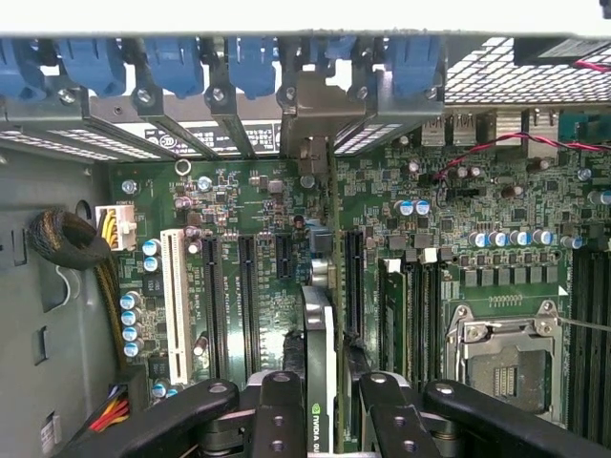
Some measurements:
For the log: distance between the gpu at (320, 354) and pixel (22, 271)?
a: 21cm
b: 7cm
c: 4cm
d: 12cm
d
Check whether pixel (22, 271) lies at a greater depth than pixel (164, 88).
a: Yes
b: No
a
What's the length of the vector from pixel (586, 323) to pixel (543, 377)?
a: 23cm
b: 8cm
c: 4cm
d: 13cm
c
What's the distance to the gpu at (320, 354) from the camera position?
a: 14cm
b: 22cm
a
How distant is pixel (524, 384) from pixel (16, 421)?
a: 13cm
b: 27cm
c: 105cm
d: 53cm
b
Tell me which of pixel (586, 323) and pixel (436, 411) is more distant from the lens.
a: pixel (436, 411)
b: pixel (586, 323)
b
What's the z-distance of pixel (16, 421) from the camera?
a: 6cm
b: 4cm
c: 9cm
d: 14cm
d
